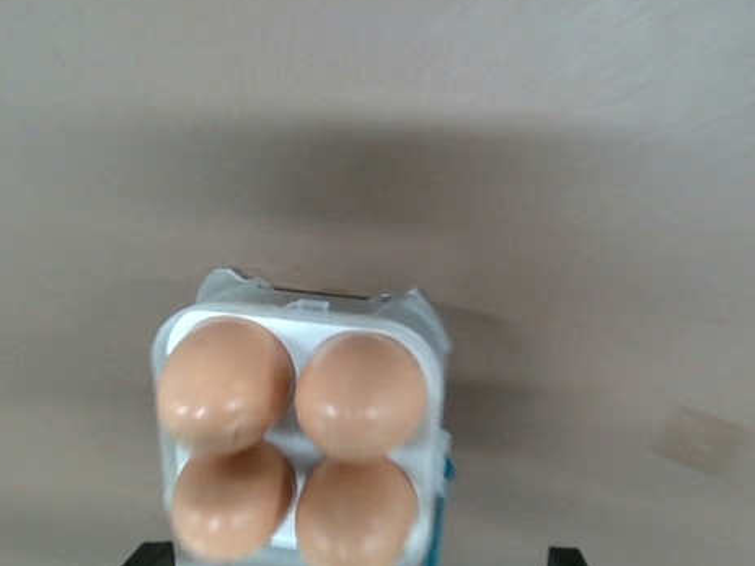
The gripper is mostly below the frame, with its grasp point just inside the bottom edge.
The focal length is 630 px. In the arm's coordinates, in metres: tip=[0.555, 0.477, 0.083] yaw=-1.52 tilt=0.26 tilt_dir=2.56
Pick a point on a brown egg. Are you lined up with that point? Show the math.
Brown egg: at (225, 384)
Where the gripper would land: (402, 449)
Gap right in the picture ≈ -0.056 m
Gap up in the picture ≈ 0.027 m
Picture right, in the arm's axes = (cos(yaw), sin(yaw)) = (cos(-1.52), sin(-1.52)) = (0.051, -0.999)
Picture up, in the arm's axes = (-sin(yaw), cos(yaw)) = (0.999, 0.051)
Move = gap right × picture right + gap up × picture up = -0.056 × (0.051, -0.999) + 0.027 × (0.999, 0.051) = (0.024, 0.057) m
New position = tip + move = (0.555, 0.477) + (0.024, 0.057) = (0.579, 0.534) m
Distance to move = √(0.024² + 0.057²) = 0.062 m
Lined up (within 0.02 m)? 0.062 ≥ 0.02, so no
